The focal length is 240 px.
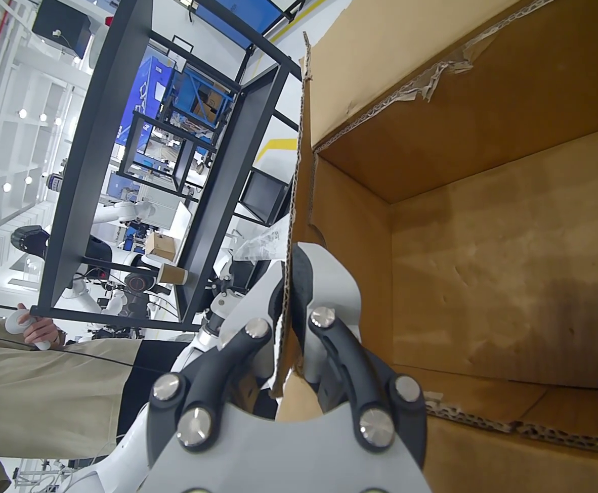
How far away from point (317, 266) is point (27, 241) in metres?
1.978

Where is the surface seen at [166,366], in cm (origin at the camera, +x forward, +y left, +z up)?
(75.6, 42.2, -38.7)

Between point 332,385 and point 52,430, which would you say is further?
point 52,430

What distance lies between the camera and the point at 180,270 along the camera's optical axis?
0.847m

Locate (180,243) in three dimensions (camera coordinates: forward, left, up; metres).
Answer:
(1.639, 0.806, -0.001)

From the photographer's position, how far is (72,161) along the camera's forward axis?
0.470 m

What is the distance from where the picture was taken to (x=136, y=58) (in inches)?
24.35

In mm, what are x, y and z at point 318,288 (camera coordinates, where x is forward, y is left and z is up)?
(89, -7, -17)

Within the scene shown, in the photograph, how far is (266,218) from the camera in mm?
1661

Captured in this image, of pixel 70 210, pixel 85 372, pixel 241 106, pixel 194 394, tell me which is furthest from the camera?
pixel 241 106

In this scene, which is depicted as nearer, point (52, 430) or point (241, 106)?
point (52, 430)

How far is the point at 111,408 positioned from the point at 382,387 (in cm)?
88.0

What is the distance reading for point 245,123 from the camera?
0.780 meters

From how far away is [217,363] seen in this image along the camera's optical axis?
2.74 inches

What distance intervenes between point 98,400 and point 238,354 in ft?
2.824

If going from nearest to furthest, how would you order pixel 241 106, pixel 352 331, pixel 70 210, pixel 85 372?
pixel 352 331, pixel 70 210, pixel 85 372, pixel 241 106

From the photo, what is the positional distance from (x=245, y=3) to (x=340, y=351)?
406.3cm

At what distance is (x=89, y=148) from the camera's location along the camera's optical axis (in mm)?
498

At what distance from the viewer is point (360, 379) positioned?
0.064 metres

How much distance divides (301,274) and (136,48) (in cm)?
81.7

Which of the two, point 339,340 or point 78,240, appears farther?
point 78,240

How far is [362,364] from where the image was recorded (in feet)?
0.222

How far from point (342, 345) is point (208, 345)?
0.460 metres
